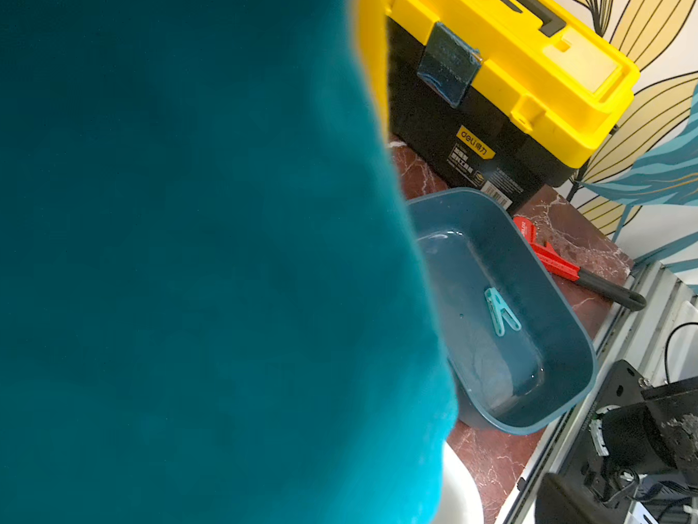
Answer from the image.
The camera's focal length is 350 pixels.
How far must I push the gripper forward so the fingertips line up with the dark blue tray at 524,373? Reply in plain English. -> Looks like 25.5 cm.
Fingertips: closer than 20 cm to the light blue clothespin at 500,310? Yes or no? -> No.
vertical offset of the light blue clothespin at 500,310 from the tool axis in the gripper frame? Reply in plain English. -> The gripper's vertical error to the light blue clothespin at 500,310, expressed in its own frame, is 11.9 cm down.
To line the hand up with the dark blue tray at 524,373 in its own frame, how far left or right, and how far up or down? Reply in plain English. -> To center the dark blue tray at 524,373 on the tool axis, the gripper moves 18.6 cm to the right and 17.2 cm down.
